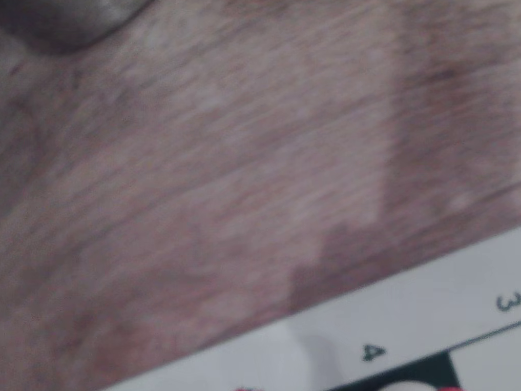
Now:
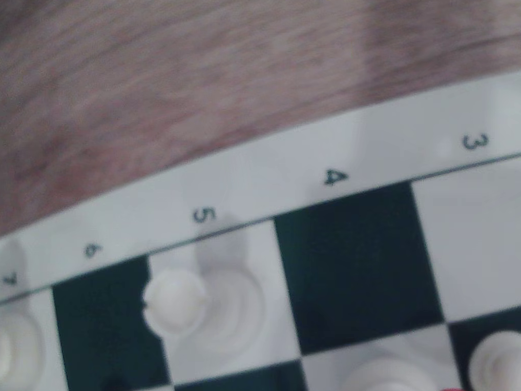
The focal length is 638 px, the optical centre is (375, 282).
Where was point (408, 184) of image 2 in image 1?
[446, 353]
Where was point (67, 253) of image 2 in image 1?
out of view
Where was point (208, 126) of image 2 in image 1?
[240, 304]
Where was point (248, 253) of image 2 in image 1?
out of view
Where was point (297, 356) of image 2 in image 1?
out of view
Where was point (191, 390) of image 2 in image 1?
out of view
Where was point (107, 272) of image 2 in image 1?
out of view
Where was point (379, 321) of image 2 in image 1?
out of view
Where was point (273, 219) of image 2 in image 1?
out of view
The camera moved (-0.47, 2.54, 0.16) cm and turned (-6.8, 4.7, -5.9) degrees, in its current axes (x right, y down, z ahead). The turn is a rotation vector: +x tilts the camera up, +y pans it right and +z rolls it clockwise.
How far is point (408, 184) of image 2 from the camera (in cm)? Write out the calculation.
Same point in image 1: (446, 353)
Lens distortion: small
With the camera's turn undone = (446, 353) rotated by (6.8, -4.7, 5.9) degrees = (389, 281)
Disparity in y = 281 - 184 = 97 px
Pixels from centre = 281 - 282 = -1 px
Depth = (focal length × move down - pixels from centre × move ahead) / disparity = (638 × 2.54 - (-1) × 0.16) / 97 = (1620.52 - (-0.16)) / 97 = 1620.68 / 97 = 16.7 cm
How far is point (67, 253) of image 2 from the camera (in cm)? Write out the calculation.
Same point in image 1: out of view, so can't triangulate
Depth ≈ 17.3 cm
